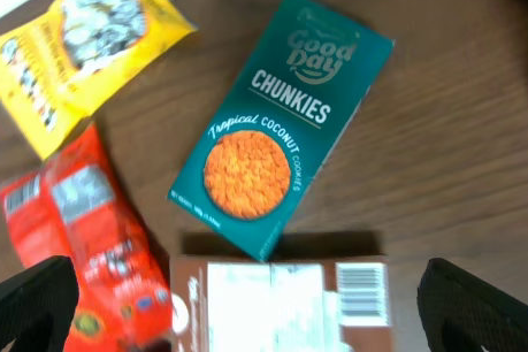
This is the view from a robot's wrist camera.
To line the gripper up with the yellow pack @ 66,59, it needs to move 0.140 m to the left.
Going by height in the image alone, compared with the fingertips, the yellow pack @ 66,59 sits higher.
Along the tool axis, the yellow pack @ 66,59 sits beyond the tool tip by 0.221 m.
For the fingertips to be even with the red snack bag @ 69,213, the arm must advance 0.154 m.
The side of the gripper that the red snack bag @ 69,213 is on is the left.
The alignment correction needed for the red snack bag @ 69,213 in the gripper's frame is 0.129 m to the left and 0.094 m down.
